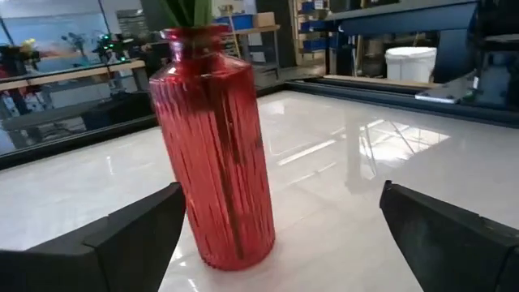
- longest side of the red ribbed vase: 13.1 cm
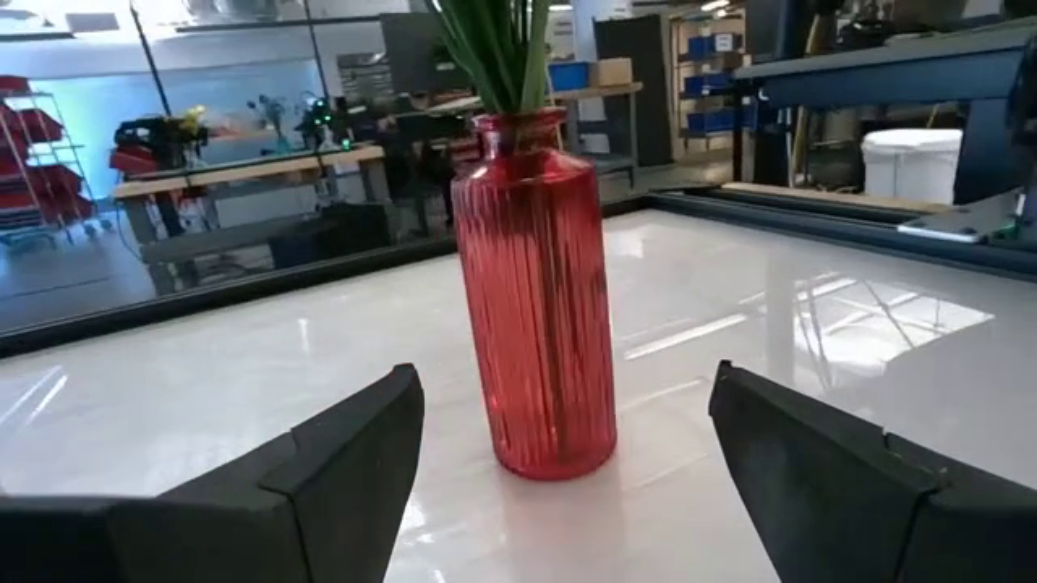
- longest side of the red vase: 12.9 cm
